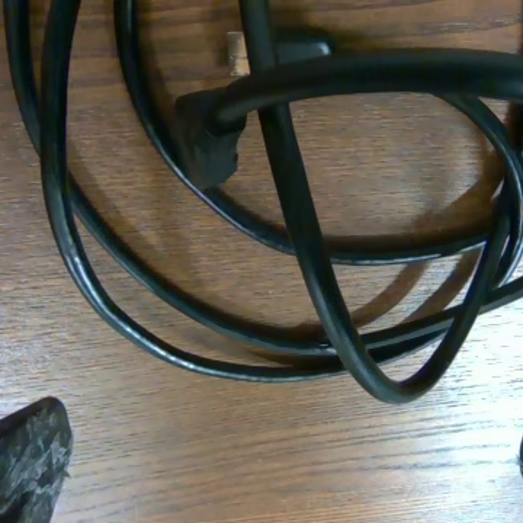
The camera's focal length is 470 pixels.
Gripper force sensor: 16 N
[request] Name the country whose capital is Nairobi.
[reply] Kenya
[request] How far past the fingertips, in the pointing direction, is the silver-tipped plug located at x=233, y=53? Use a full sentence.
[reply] Only counting the approach direction, the silver-tipped plug located at x=233, y=53 is forward of the fingertip plane by 73 millimetres.
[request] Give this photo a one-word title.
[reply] Tangle
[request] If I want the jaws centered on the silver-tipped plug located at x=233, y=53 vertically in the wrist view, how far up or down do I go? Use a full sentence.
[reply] Measured in the wrist cam image, the silver-tipped plug located at x=233, y=53's vertical distance from the end effector's aim line is 67 millimetres up.
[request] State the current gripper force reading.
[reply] 16 N
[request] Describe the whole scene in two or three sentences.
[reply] A black cable lies in loose, overlapping loops on a brown wood-grain surface, with a black connector near the top. A dark, scuffed gripper finger shows at the lower left, and light reflects off the surface at the lower right.
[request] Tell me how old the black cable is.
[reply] I can't tell the cable's age from a photo.
